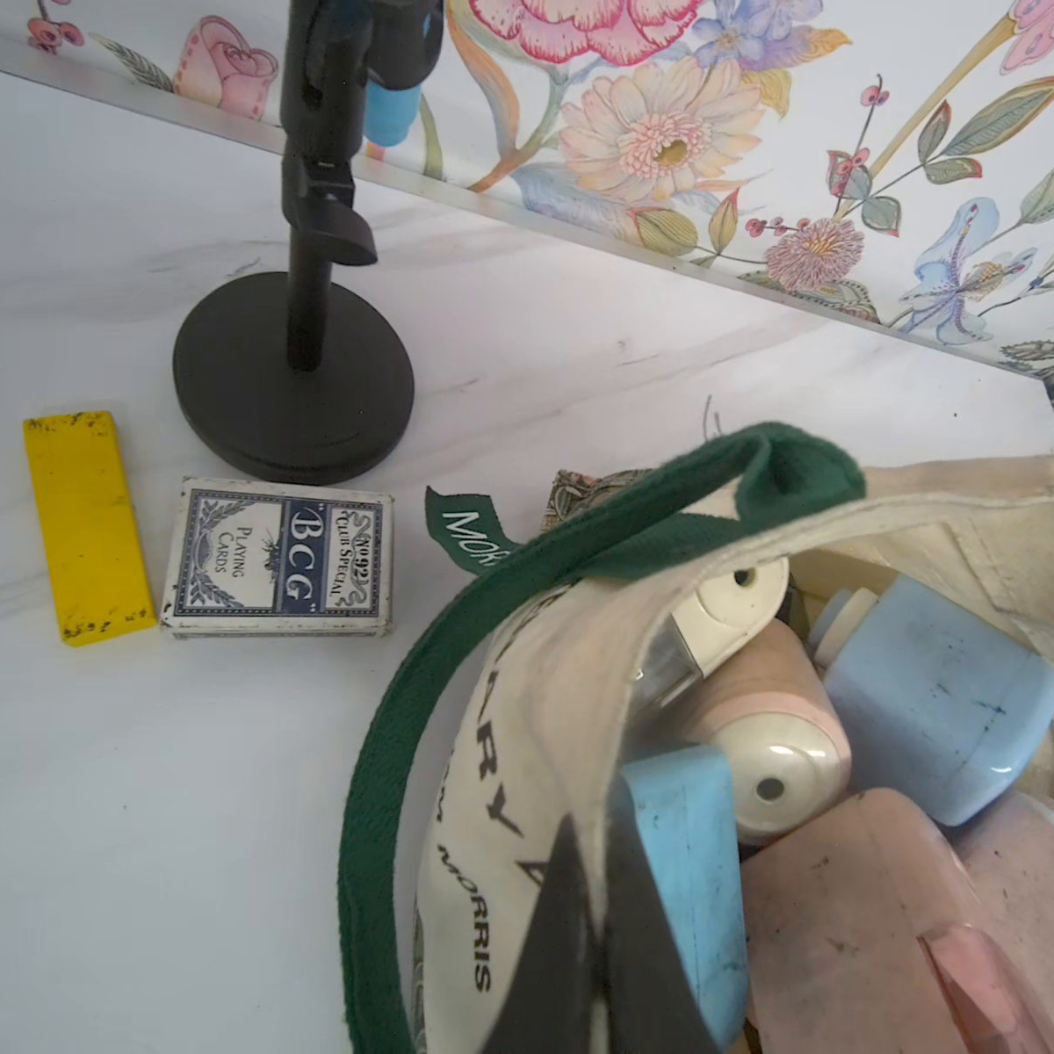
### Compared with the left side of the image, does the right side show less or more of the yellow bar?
less

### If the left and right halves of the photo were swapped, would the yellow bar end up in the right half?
yes

